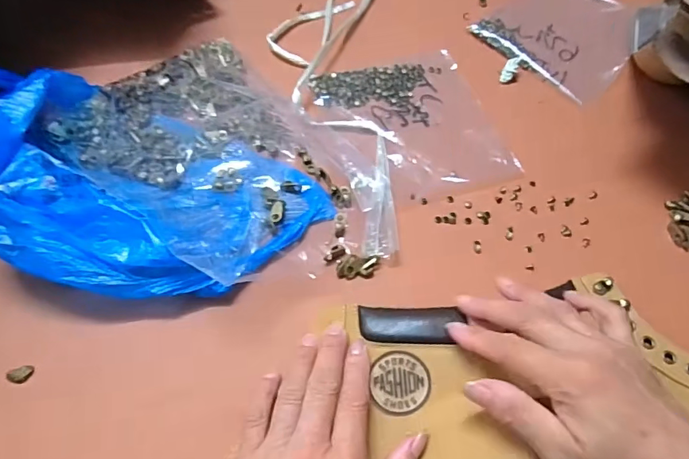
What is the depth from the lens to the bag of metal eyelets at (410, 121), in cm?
39.3
